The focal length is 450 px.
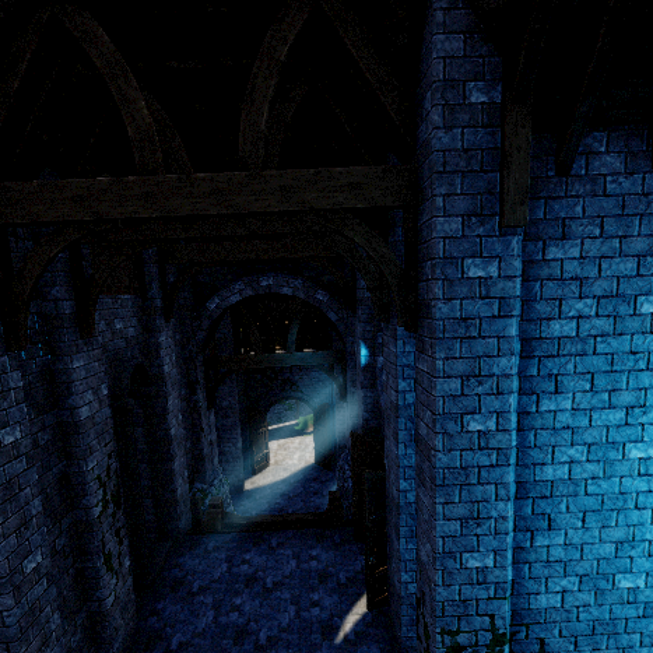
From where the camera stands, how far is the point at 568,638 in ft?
16.1

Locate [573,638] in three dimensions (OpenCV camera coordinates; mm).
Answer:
(2874, 3631, 4907)

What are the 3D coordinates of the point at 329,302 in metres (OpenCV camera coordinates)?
(0.07, -0.61, 13.07)

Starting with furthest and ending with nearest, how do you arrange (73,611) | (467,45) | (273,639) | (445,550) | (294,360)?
(294,360)
(273,639)
(73,611)
(445,550)
(467,45)

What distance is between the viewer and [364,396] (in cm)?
1014

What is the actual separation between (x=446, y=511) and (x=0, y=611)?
474cm

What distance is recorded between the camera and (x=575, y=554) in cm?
484

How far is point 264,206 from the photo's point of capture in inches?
186

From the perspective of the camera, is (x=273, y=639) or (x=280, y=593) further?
(x=280, y=593)

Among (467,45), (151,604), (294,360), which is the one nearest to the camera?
(467,45)

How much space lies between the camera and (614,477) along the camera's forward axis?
480 cm

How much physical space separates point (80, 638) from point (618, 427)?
300 inches

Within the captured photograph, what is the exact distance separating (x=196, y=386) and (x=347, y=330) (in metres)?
4.69

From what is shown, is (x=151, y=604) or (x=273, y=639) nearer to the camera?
(x=273, y=639)

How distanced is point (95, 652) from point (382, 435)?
20.1ft

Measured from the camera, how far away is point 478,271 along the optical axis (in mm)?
4290

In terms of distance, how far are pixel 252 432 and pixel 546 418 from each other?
1825 centimetres

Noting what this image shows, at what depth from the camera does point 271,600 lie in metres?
8.03

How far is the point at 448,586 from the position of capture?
4.48 meters

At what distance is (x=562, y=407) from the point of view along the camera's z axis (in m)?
4.72

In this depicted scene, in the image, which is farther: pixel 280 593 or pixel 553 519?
pixel 280 593

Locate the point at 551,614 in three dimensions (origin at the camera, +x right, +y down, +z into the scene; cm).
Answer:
(258, 332, 487)

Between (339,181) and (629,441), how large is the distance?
13.5 ft
